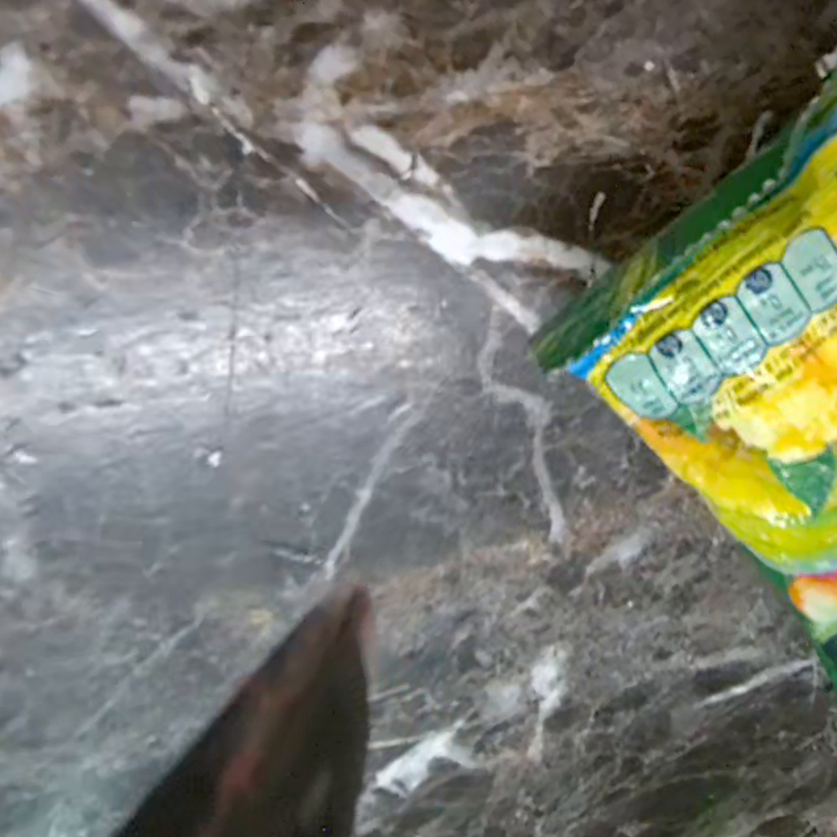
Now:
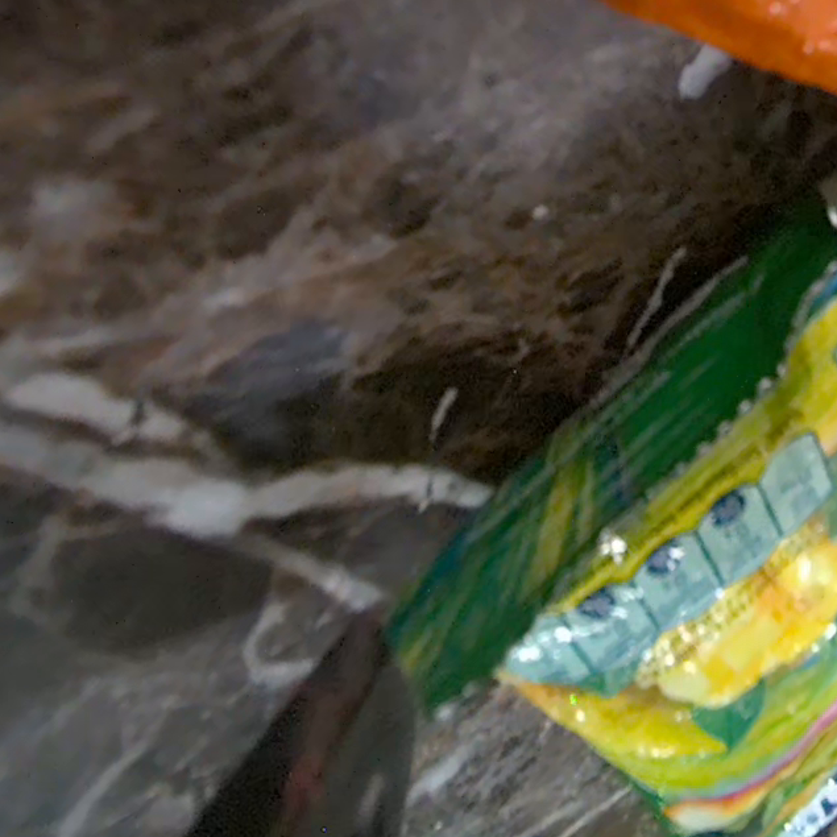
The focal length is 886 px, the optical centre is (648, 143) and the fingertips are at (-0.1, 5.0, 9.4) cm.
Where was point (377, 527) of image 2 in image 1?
[557, 291]
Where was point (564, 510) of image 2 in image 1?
[637, 270]
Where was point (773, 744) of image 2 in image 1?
out of view
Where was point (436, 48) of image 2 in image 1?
out of view
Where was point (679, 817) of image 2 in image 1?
[805, 604]
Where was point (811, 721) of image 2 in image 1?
out of view
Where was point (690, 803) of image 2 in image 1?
[804, 580]
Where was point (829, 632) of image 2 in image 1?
out of view
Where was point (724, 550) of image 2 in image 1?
[762, 315]
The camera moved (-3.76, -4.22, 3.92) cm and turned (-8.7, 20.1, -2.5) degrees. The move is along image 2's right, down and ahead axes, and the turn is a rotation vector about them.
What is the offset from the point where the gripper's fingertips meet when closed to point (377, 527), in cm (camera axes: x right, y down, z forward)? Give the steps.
Same point in image 1: (557, 291)
Lens distortion: small
Corrected for the turn = (557, 291) rotated by (8.7, -20.1, 2.5) degrees = (216, 150)
Disparity in y = 150 - 527 = -377 px
Pixels from centre = 150 - 143 = 7 px
Depth = (focal length × move down - pixels from centre × move ahead) / disparity = (886 × (-4.22) - 7 × 3.92) / (-377) = (-3738.92 - 27.44) / (-377) = -3766.36 / (-377) = 10.0 cm
Right of the camera ≈ -3.1 cm
Down from the camera ≈ 4.1 cm
Offset = (right, down, depth) - fingertips = (-3.1, 4.1, 10.0) - (-0.1, 5.0, 9.4) = (-3.0, -0.9, 0.6) cm
Between the fingers? maybe
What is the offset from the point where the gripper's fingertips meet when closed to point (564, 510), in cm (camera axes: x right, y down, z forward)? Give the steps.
Same point in image 1: (637, 270)
Lens distortion: small
Corrected for the turn = (637, 270) rotated by (8.7, -20.1, 2.5) degrees = (310, 130)
Disparity in y = 130 - 510 = -380 px
Pixels from centre = 130 - 143 = -13 px
Depth = (focal length × move down - pixels from centre × move ahead) / disparity = (886 × (-4.22) - (-13) × 3.92) / (-380) = (-3738.92 - (-50.96)) / (-380) = -3687.96 / (-380) = 9.7 cm
Right of the camera ≈ -0.9 cm
Down from the camera ≈ 3.8 cm
Offset = (right, down, depth) - fingertips = (-0.9, 3.8, 9.7) - (-0.1, 5.0, 9.4) = (-0.8, -1.2, 0.3) cm
Between the fingers? maybe
